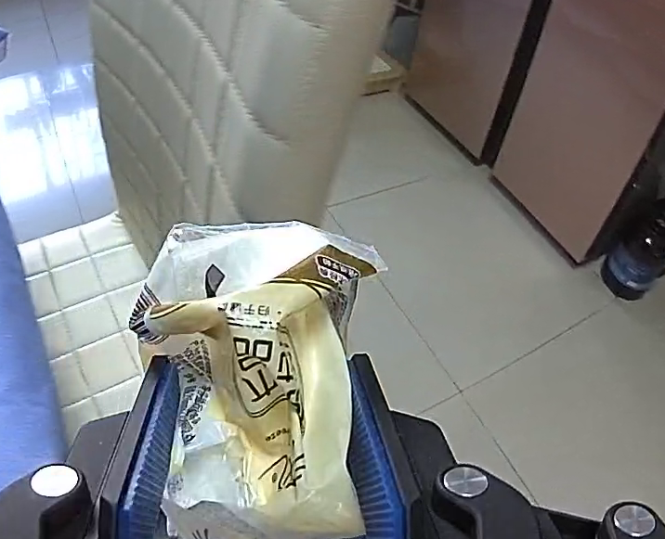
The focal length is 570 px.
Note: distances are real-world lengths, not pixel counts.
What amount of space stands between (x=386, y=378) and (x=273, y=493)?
1.088 metres

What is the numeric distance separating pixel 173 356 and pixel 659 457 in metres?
1.341

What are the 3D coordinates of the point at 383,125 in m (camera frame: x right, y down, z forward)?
(0.162, -0.442, 1.736)

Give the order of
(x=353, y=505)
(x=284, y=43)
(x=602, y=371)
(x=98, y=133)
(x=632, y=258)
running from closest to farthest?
(x=353, y=505)
(x=284, y=43)
(x=602, y=371)
(x=632, y=258)
(x=98, y=133)

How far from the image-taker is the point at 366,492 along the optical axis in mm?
92

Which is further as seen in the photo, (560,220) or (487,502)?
(560,220)

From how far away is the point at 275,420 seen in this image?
10.4cm

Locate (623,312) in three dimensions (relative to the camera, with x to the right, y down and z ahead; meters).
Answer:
(0.777, 0.119, 1.384)

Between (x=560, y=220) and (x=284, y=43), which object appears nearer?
(x=284, y=43)

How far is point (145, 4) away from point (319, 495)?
44.2cm

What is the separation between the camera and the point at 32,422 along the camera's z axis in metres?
0.246

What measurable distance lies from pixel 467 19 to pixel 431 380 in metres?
0.982

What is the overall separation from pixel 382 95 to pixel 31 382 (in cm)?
173.5

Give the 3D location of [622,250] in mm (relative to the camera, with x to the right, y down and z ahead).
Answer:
(776, -42, 1388)

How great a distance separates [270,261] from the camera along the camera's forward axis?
0.118 metres

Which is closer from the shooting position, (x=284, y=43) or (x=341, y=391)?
(x=341, y=391)

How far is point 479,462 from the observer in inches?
41.90

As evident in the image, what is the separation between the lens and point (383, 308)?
1278 mm

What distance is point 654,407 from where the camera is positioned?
1198 mm

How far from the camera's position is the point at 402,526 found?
0.241 ft

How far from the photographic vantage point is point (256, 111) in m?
0.288

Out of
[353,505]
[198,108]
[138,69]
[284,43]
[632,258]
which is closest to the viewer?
[353,505]
